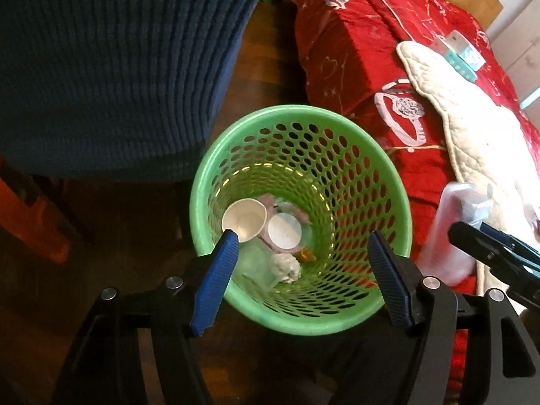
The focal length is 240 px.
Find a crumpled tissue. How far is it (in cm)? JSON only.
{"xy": [286, 266], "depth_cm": 40.0}
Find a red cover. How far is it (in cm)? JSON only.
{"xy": [360, 48], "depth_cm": 51.0}
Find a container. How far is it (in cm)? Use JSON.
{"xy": [448, 252], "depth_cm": 17.0}
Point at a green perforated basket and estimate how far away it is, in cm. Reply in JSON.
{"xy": [301, 115], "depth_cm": 30.2}
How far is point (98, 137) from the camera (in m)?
0.17
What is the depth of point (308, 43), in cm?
77.7
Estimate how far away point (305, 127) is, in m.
0.32
